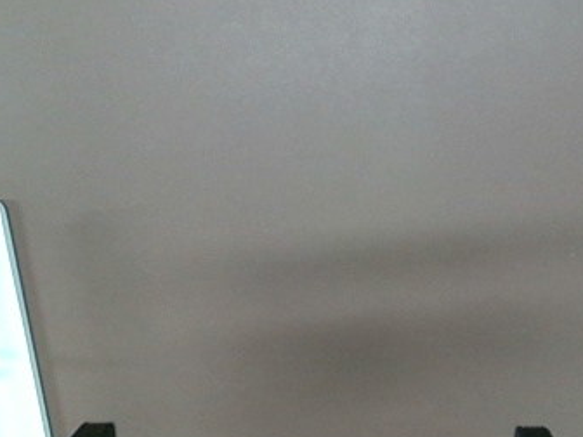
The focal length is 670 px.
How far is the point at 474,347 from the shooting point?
21.15 inches

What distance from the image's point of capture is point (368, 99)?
0.514 m

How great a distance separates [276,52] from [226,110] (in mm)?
60

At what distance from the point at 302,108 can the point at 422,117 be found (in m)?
0.093

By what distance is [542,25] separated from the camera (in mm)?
484

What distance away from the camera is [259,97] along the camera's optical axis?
527mm

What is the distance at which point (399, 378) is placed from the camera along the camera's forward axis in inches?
21.71

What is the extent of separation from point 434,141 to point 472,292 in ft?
0.409

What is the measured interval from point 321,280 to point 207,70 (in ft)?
0.620

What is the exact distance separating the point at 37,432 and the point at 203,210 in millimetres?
244

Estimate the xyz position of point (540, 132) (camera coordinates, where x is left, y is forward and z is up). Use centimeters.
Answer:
(-19.2, 49.8, 6.6)

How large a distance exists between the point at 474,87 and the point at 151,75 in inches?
9.91

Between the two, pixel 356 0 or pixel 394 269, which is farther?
pixel 394 269

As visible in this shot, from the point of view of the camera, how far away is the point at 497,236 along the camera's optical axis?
0.518 metres

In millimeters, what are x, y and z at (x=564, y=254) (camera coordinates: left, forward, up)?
(-215, 512, -28)

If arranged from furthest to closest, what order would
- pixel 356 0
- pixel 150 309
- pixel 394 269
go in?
pixel 150 309
pixel 394 269
pixel 356 0

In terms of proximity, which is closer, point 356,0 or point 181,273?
point 356,0

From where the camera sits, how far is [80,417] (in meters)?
0.601

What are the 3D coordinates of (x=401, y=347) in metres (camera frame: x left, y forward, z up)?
(-0.090, 0.546, -0.105)

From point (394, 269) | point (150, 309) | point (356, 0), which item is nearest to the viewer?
point (356, 0)

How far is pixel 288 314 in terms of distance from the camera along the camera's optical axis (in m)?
0.556

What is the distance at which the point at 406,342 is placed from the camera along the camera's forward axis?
1.788ft

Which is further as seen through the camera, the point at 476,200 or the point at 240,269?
the point at 240,269
